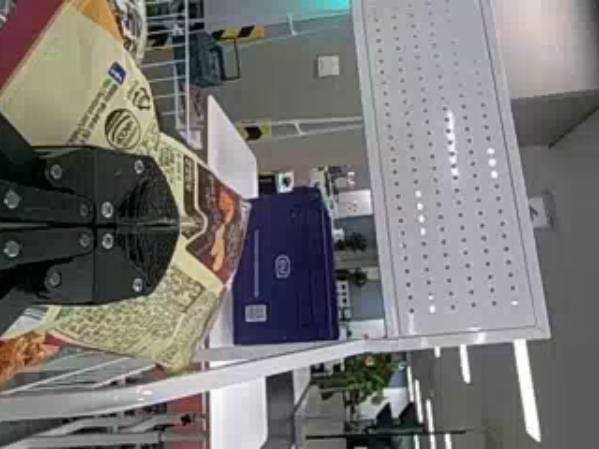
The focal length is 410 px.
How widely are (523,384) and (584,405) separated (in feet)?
2.321

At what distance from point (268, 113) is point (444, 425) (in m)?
4.411

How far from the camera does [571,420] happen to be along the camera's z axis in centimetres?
278.3

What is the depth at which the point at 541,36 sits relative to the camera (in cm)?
219.9

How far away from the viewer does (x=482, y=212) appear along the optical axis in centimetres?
49.0

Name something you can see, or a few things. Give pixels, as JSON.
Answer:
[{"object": "cream bag", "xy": [182, 313]}]

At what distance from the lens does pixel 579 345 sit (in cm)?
263.6

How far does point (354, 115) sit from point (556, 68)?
3.712ft

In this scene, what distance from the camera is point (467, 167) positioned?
0.503 meters

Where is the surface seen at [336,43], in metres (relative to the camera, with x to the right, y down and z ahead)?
(0.220, -1.080, 2.409)

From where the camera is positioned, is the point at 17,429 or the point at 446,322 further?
the point at 17,429

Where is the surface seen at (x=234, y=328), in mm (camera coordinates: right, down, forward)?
(-212, 344, 1356)

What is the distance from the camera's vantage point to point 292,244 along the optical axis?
1.372 meters

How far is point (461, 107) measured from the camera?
52.1 cm

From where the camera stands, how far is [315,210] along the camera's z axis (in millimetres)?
1373

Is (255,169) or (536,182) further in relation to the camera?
(536,182)

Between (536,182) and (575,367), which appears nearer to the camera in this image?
(575,367)

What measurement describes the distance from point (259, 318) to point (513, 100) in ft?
6.092
